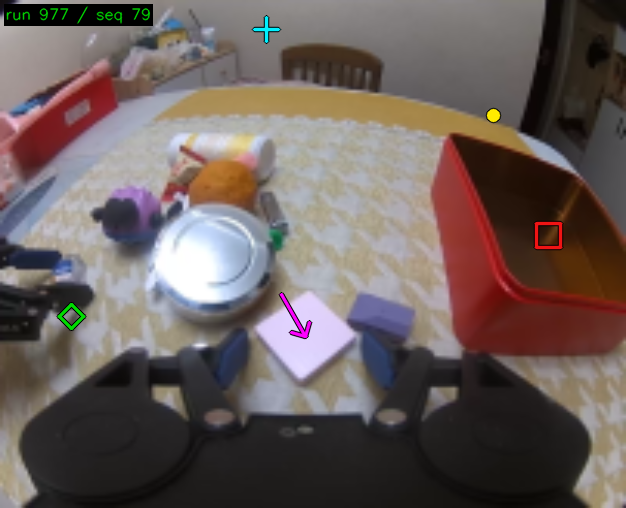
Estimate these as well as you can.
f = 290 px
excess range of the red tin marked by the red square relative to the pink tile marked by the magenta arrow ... 7 cm
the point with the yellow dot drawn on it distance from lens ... 96 cm
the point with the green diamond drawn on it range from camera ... 17 cm
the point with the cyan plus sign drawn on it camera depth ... 90 cm
